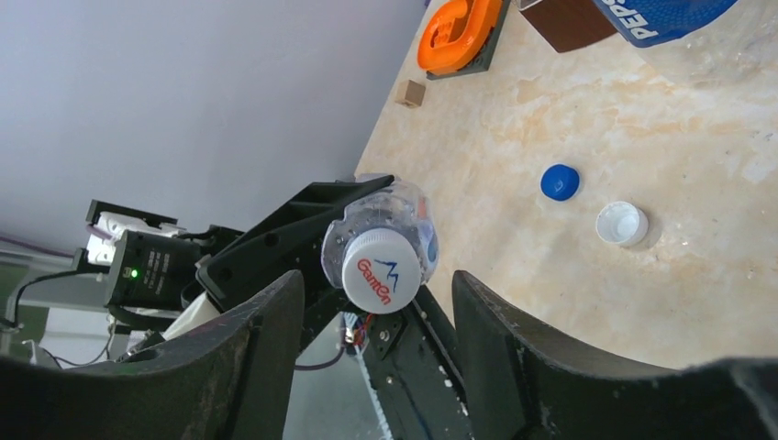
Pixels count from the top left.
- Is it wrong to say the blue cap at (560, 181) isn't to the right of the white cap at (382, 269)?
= yes
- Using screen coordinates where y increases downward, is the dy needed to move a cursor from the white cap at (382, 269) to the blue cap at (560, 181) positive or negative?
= negative
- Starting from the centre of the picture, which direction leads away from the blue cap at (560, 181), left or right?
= left
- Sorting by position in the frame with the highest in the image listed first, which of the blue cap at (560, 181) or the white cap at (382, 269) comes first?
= the blue cap
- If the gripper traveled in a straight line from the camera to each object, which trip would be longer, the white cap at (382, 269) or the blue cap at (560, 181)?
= the blue cap
